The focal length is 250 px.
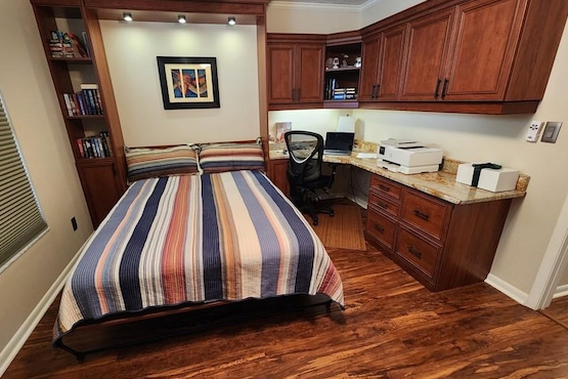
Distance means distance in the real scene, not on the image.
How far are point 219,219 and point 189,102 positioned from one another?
1871 mm

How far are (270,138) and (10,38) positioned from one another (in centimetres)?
265

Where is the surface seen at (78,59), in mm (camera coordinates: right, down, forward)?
(-2000, -1258, 2253)

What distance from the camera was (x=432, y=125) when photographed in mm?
2546

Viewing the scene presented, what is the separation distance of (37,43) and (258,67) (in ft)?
7.11

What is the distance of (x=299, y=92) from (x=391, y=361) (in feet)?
9.15

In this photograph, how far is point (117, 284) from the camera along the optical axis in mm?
1322

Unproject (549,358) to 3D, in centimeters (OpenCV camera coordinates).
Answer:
(155, 99, 164)

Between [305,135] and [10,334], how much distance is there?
2.79m

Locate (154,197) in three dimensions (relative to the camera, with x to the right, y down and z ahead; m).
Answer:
(-1.18, 0.07, 2.20)

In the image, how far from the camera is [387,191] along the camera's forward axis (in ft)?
7.99

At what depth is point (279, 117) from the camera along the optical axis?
343 centimetres

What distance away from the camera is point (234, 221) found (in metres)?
1.78

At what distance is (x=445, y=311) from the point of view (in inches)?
76.1

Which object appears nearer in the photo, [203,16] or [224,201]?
[224,201]

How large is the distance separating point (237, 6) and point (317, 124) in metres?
1.74

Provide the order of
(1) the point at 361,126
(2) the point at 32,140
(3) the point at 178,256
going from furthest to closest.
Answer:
(1) the point at 361,126 → (2) the point at 32,140 → (3) the point at 178,256

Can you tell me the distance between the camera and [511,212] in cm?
206

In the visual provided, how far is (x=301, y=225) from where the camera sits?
175cm

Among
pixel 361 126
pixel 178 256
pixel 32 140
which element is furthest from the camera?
pixel 361 126

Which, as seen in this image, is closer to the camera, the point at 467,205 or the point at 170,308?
the point at 170,308

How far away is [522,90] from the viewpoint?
1.70 metres

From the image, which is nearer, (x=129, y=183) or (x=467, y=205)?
(x=467, y=205)
